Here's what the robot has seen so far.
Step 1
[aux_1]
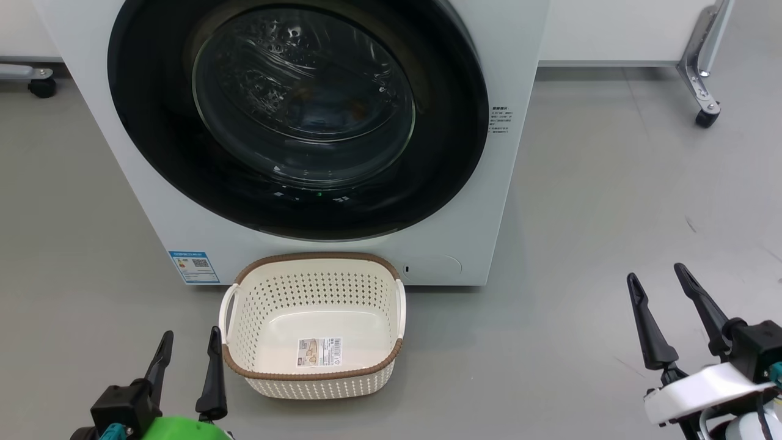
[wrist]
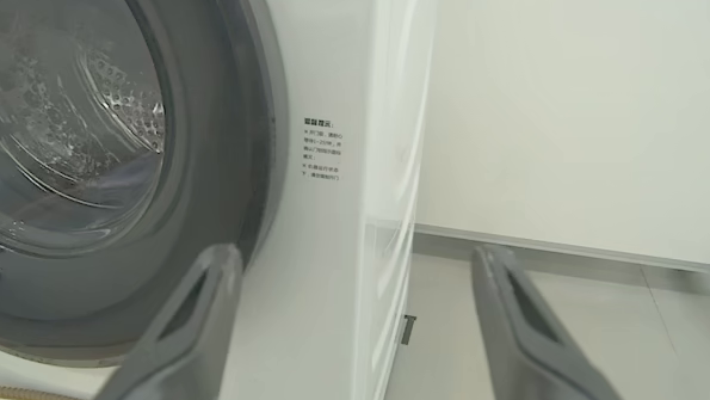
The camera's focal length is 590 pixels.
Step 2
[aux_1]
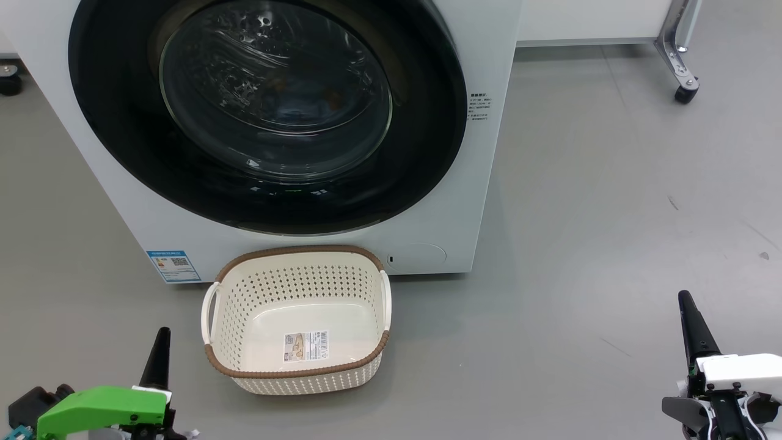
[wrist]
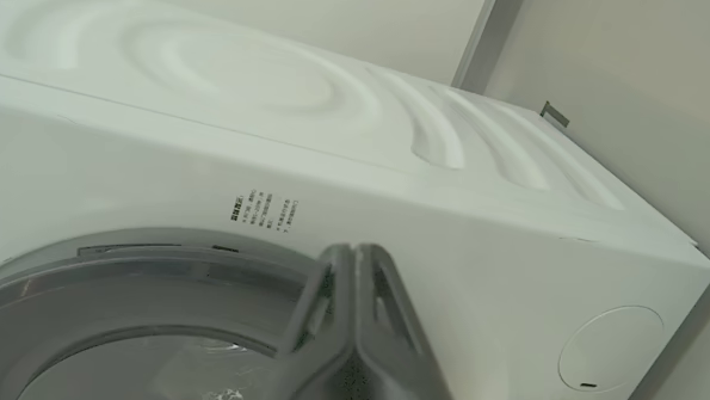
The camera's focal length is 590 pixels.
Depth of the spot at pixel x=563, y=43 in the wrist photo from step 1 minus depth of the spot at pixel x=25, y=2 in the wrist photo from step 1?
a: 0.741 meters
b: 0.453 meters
b: 0.453 meters
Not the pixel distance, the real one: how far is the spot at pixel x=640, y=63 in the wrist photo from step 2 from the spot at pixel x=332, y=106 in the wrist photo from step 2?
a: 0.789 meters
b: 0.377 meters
b: 0.377 meters
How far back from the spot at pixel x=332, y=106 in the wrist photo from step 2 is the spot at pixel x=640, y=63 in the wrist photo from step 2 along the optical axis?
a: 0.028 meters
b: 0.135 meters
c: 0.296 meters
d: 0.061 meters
b: 0.135 meters
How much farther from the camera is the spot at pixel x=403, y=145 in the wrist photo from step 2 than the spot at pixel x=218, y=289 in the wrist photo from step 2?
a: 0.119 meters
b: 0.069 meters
a: 0.119 meters
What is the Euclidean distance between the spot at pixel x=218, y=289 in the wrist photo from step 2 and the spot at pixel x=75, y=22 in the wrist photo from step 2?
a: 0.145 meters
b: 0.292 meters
b: 0.292 meters
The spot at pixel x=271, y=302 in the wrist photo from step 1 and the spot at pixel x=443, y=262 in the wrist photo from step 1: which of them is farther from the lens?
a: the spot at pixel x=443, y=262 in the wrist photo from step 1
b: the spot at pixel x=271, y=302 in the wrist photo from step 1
a: the spot at pixel x=443, y=262 in the wrist photo from step 1
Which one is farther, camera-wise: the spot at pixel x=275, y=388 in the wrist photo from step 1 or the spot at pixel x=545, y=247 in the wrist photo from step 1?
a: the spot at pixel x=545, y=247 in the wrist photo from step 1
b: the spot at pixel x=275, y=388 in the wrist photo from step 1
a: the spot at pixel x=545, y=247 in the wrist photo from step 1
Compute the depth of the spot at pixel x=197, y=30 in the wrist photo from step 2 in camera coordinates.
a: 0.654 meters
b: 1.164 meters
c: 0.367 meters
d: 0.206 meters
a: 0.654 meters
